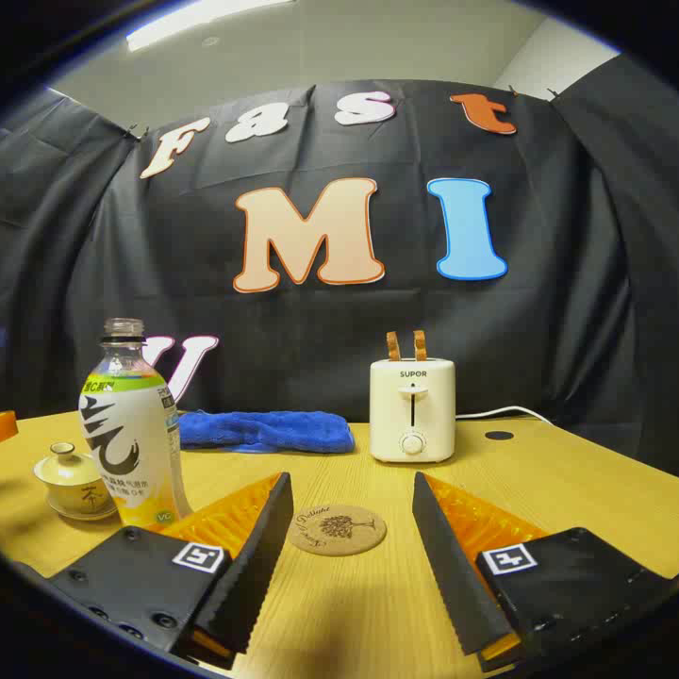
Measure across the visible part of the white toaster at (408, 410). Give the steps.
Real size ≈ 12.2 cm
Edges: (370, 410), (455, 410)
Size in the image = 455 − 370 = 85 px
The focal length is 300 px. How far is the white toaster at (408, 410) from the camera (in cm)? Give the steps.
Distance = focal length × real size / size in the image = 300 × 12.2 / 85 = 43.1 cm
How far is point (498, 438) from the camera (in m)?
0.505
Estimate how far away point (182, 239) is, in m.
0.750
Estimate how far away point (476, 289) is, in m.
0.638
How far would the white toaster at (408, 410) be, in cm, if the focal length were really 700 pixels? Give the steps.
Distance = focal length × real size / size in the image = 700 × 12.2 / 85 = 100.5 cm
